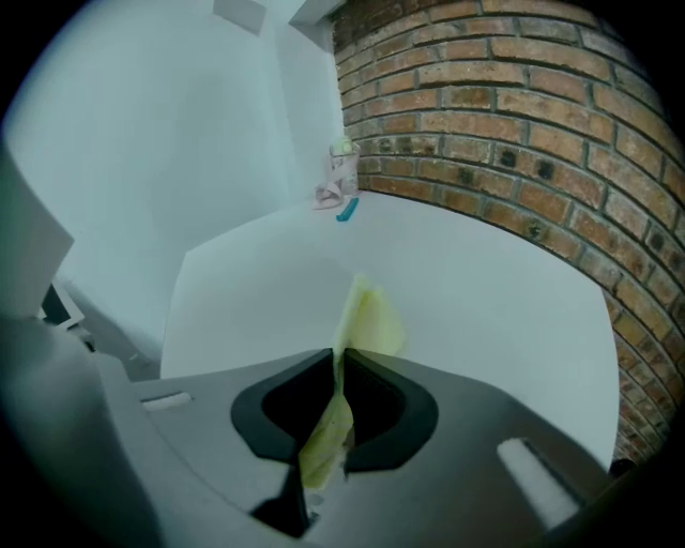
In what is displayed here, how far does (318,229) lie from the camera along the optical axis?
0.32 metres

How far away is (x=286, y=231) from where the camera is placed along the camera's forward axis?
33.7cm

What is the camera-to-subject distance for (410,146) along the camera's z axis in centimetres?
33.8

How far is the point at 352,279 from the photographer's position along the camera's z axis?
0.20 m

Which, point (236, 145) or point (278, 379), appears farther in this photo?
point (236, 145)

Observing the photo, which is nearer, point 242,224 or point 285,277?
point 285,277

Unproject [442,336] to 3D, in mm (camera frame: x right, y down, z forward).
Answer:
(92, 59, 125)

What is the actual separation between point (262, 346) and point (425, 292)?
178 mm

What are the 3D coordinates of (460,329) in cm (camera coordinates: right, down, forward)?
(11.3, 5.4, 12.7)

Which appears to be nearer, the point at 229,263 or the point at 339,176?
the point at 229,263

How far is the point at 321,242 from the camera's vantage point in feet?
0.92

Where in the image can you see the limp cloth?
(370,316)

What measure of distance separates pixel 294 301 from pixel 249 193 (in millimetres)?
456

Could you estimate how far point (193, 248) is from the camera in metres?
0.40

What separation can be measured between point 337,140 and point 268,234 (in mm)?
340

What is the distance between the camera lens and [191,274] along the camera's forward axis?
261 millimetres

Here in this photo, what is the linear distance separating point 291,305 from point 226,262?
198 millimetres

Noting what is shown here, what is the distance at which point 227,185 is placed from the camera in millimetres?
405
